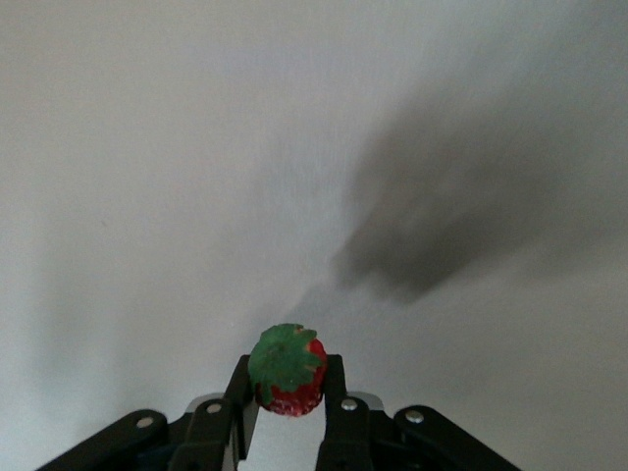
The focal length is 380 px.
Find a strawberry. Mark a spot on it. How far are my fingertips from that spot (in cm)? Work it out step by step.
Where the fingertips would meet: at (291, 375), depth ≈ 16.4 cm
Strawberry: at (288, 357), depth ≈ 14.1 cm
Forward = object depth − fingertip depth = 14.1 − 16.4 = -2.3 cm
Right of the fingertips ≈ 0.1 cm
Down from the fingertips ≈ -1.5 cm
Distance = √(forward² + right² + down²) = √((-2.3)² + 0.1² + (-1.5)²) = 2.7 cm
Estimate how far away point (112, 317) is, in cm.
26.3
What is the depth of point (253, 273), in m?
0.203
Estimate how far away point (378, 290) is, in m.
0.182
